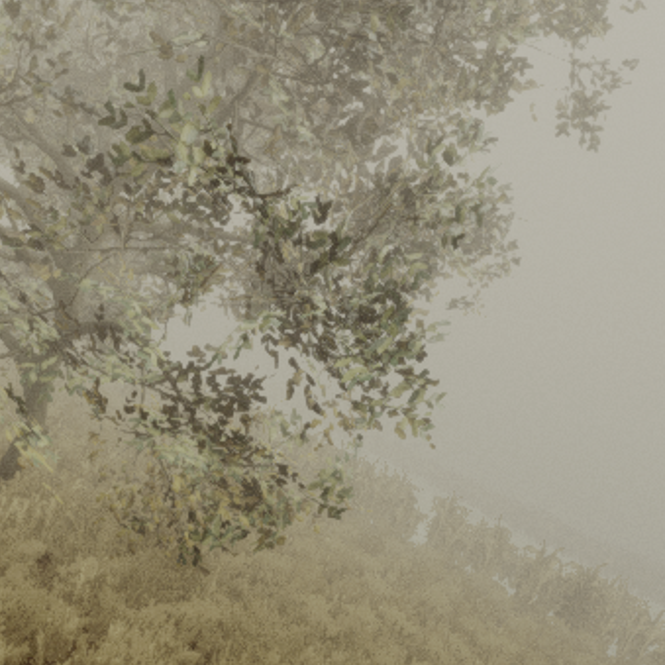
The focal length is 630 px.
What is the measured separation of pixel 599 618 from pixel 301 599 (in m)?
10.2

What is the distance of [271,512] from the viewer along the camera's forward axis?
20.9ft

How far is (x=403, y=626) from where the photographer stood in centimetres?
902

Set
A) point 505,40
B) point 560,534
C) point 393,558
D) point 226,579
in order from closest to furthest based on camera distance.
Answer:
1. point 505,40
2. point 226,579
3. point 393,558
4. point 560,534

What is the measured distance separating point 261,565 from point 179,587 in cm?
189

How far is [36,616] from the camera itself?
492cm

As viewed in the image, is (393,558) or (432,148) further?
(393,558)

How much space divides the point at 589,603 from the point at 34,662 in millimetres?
14362

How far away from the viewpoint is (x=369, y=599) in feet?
33.1

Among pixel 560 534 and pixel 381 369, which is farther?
pixel 560 534

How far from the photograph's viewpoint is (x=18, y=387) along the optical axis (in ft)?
42.8

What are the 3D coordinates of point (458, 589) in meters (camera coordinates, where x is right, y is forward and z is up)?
(2.56, 12.43, -5.31)

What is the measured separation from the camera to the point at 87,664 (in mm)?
4973

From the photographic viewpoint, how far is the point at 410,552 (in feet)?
51.3

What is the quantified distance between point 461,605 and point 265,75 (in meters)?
9.41

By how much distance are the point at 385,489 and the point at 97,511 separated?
11.6m

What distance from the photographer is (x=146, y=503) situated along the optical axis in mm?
6534

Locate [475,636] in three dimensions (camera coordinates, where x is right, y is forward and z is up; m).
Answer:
(2.47, 10.42, -5.30)

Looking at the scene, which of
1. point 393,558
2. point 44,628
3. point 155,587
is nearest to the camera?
point 44,628

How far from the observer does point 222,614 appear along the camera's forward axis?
6764 millimetres
